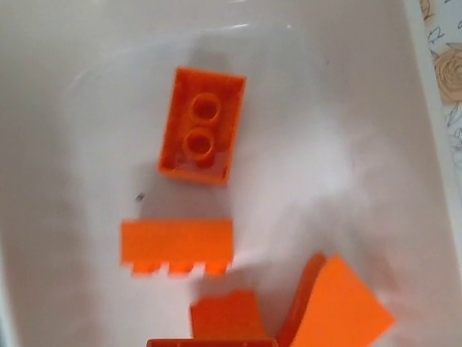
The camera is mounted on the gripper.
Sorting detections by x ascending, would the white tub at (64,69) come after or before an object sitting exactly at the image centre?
before
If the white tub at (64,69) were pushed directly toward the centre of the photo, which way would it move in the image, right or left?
right
